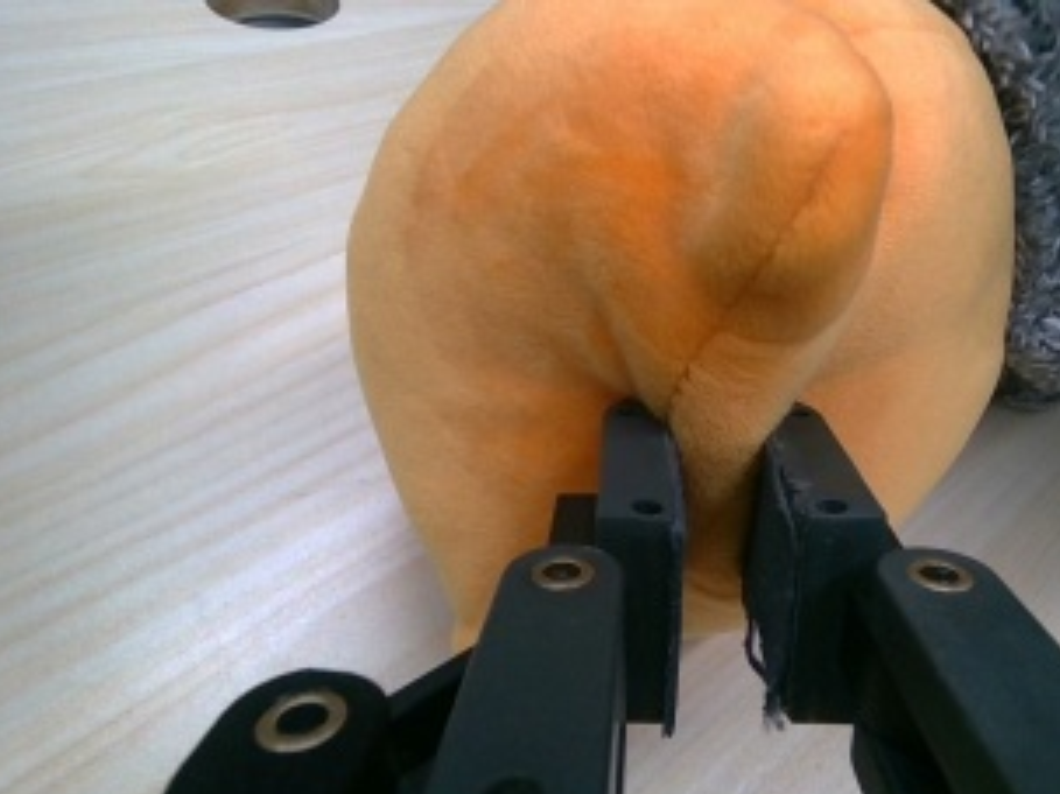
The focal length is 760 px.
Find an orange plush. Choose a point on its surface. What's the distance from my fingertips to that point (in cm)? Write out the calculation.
Where the fingertips would meet: pixel (705, 470), depth ≈ 11.4 cm
Orange plush: pixel (683, 215), depth ≈ 8.8 cm
Forward = object depth - fingertip depth = 8.8 - 11.4 = -2.6 cm
Right of the fingertips ≈ -0.5 cm
Down from the fingertips ≈ -3.1 cm
Total distance = √(forward² + right² + down²) = √((-2.6)² + (-0.5)² + (-3.1)²) = 4.1 cm
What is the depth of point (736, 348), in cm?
8.5
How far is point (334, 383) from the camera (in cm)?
19.1
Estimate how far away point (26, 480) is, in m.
0.16
